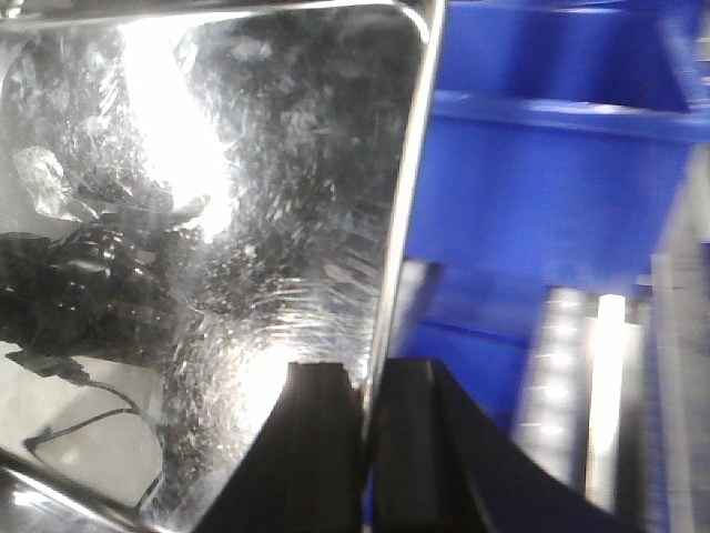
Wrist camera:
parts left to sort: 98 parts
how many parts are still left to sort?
98 parts
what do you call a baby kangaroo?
a joey
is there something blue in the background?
yes, there is
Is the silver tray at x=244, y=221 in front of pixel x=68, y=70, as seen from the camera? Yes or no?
Yes
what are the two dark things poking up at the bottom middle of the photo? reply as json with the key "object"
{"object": "gripper fingers"}
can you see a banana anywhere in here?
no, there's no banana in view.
